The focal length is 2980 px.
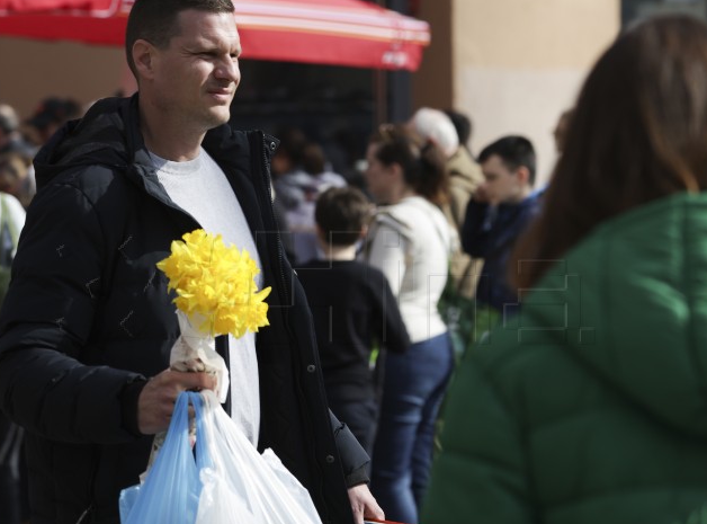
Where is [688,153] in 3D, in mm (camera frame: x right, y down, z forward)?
(427, -138, 3804)

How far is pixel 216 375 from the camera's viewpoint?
5836 millimetres

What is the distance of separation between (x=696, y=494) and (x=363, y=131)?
22.0 m

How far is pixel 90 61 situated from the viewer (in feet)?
89.0

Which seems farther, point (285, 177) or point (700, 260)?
point (285, 177)

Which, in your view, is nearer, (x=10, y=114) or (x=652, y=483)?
(x=652, y=483)

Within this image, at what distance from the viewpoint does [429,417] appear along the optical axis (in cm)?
1454

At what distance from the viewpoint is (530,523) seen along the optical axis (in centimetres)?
373

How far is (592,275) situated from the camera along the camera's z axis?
368cm

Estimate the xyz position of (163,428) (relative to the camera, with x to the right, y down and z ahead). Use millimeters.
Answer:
(-374, 328, 5869)

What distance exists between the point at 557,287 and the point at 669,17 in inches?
18.4

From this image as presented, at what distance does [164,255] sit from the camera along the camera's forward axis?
6.40 metres

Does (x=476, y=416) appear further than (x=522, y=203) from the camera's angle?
No

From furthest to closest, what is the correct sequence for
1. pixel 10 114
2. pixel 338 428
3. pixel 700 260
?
pixel 10 114 → pixel 338 428 → pixel 700 260

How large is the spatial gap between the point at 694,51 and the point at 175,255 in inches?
84.4

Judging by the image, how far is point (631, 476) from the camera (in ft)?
12.1

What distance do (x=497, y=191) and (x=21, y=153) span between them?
3.40m

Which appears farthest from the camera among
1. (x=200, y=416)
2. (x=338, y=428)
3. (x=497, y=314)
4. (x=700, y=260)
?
(x=497, y=314)

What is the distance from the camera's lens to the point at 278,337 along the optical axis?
6.82 meters

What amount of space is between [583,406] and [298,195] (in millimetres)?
16293

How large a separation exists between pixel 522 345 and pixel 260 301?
2.26m

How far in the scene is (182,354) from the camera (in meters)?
5.81

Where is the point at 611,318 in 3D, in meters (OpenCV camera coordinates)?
(0.31, 0.07, 3.63)
